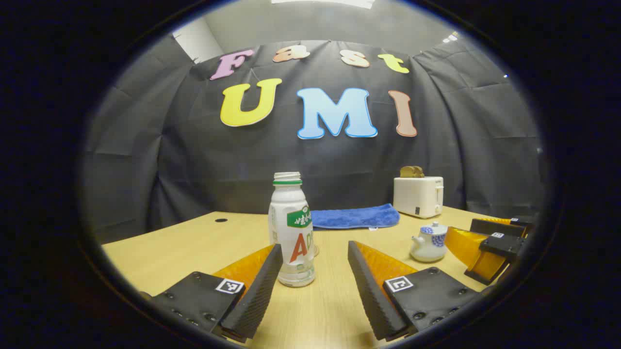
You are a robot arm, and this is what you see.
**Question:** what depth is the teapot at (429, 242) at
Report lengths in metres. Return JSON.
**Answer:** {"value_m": 0.202}

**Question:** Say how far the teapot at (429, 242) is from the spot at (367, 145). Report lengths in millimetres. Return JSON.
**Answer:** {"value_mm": 588}

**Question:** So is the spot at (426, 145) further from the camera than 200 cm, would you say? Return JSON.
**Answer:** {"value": false}

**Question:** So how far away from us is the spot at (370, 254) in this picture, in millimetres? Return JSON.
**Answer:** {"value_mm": 109}

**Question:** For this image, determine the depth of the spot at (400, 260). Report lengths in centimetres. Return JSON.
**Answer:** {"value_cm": 23.9}

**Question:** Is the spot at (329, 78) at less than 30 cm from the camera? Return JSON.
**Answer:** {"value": false}

